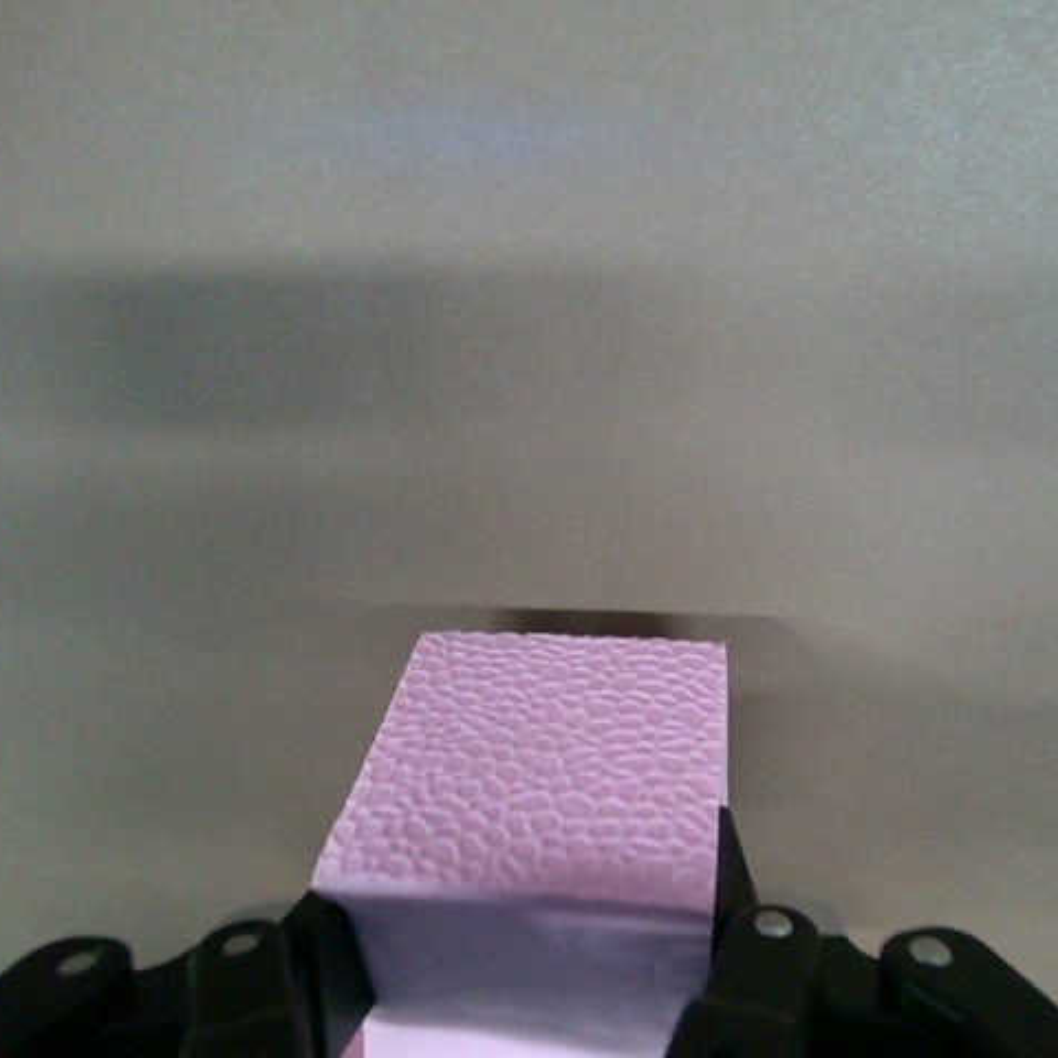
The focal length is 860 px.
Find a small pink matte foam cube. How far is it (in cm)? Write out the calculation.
Pixel: (521, 854)
Opposite edges: (327, 845), (715, 845)
Size in the image = 715 − 327 = 388 px
True size ≈ 5.6 cm
Depth = focal length × true size ÷ size in the image = 860 × 5.6 ÷ 388 = 12.4 cm
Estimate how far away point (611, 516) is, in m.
0.172
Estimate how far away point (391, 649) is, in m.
0.190
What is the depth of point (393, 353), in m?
0.165
